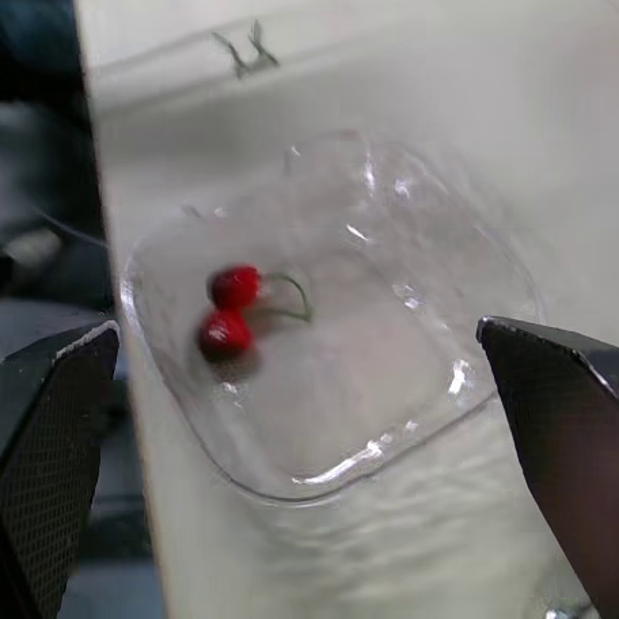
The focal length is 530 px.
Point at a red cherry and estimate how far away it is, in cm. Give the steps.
Position in the image: (223, 334)
Opposite edges: (199, 348), (244, 323)
Size in the image = √((244 − 199)² + (348 − 323)²) = 51 px
Physical size ≈ 2.9 cm
Depth = focal length × physical size / size in the image = 530 × 2.9 / 51 = 30.1 cm
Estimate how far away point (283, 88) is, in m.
0.40
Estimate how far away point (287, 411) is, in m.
0.28
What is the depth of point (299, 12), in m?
0.43
